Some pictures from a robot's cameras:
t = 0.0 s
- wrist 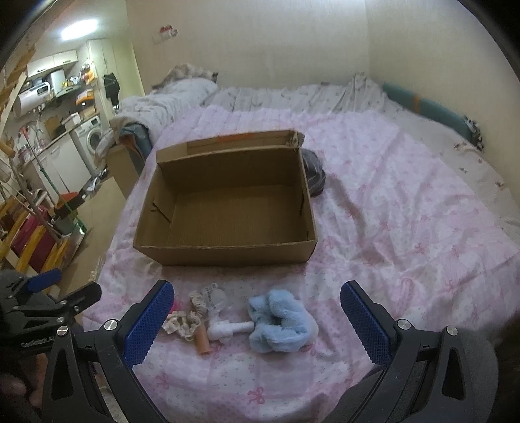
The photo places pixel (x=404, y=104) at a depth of 87.3 centimeters.
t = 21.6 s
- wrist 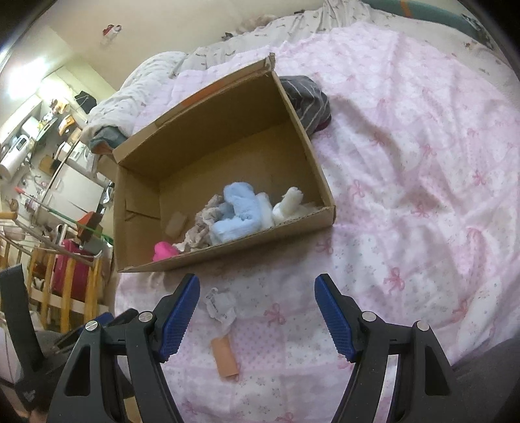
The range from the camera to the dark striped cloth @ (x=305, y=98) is 25.3 centimeters.
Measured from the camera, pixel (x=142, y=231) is 29.0 centimeters away.
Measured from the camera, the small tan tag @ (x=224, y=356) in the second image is 19.1 centimeters away.
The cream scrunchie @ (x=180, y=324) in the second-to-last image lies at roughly 25.4 centimeters from the camera.
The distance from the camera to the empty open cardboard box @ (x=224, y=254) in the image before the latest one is 28.5 centimeters.
